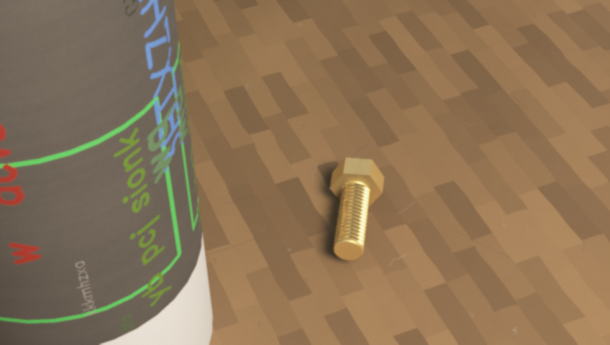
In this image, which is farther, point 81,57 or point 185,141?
point 185,141

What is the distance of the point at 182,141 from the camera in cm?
26.3

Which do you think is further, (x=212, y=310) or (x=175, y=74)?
(x=212, y=310)

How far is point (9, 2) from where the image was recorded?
199mm

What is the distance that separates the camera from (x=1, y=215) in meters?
0.237

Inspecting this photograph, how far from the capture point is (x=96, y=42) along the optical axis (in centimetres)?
21.5

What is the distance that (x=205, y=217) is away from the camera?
14.24 inches

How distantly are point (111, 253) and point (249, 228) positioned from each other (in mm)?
106

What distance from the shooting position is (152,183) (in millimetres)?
253

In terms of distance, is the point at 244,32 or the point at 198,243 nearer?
the point at 198,243

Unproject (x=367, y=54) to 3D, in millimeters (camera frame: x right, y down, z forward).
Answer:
(25, -47, 424)

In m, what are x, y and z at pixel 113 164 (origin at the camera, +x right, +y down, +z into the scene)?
(-0.043, -0.002, 0.238)

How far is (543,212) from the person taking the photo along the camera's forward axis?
36.1cm

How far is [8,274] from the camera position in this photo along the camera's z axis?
0.251 m

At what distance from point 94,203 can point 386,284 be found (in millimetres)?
126

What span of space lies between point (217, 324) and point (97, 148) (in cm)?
11.2

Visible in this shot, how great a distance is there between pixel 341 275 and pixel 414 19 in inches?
5.63
